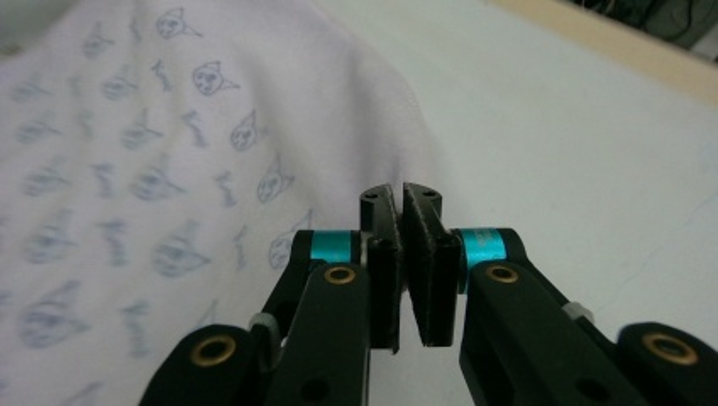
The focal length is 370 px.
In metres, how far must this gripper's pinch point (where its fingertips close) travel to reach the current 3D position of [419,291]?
0.03

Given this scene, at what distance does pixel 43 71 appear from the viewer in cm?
29.0

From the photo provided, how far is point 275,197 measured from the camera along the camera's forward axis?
0.20 metres

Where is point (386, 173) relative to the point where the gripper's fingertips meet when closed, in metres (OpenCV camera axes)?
(0.003, -0.019, 0.042)

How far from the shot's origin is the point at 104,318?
16.5 cm

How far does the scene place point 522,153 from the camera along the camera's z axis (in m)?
0.20

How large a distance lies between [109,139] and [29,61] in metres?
0.15

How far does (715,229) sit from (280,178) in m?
0.21

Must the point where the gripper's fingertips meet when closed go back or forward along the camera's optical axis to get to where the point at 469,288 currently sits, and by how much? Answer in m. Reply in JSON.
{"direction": "back", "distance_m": 0.041}

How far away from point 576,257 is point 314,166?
0.13 metres

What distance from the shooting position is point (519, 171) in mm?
197

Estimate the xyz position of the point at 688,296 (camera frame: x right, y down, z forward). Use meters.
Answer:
(0.140, 0.040, 0.155)

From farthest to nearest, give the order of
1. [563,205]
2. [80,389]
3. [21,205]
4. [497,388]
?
[21,205]
[563,205]
[80,389]
[497,388]

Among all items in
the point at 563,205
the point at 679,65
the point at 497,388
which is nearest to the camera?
the point at 497,388

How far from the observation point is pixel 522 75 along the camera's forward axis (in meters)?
0.24

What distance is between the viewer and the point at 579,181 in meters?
0.19

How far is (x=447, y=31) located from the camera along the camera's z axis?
0.27 metres

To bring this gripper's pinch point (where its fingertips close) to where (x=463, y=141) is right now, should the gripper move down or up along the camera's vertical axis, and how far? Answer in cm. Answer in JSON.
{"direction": "up", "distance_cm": 4.2}

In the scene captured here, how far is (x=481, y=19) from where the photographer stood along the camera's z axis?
0.919ft

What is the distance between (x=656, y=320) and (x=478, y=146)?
0.371 ft

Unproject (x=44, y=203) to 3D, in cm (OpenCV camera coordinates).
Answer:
(-17.9, 0.1, 20.8)

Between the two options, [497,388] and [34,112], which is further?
[34,112]

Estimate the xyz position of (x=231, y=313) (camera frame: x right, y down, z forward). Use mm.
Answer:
(-56, 49, 163)

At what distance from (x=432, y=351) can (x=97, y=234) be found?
0.18m

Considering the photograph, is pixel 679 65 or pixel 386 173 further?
pixel 679 65

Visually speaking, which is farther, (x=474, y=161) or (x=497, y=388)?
(x=474, y=161)

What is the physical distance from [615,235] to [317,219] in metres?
0.14
